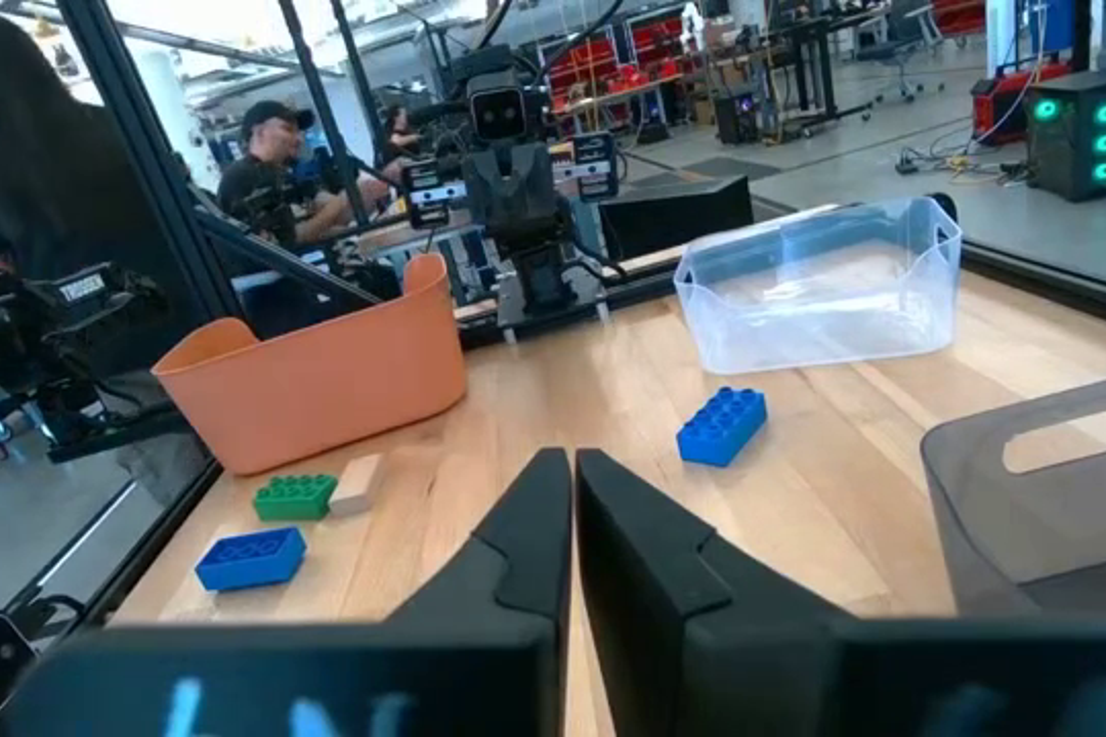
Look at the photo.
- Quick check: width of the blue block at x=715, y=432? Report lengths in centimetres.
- About 3.4 centimetres, judging by the image.
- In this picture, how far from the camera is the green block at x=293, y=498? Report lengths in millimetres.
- Depth: 494 millimetres.
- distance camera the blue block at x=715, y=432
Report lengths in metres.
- Its depth is about 0.411 metres.
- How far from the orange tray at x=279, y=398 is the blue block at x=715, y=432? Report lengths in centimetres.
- I get 36.0 centimetres.
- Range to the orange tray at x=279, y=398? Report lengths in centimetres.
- Depth: 56.5 centimetres.
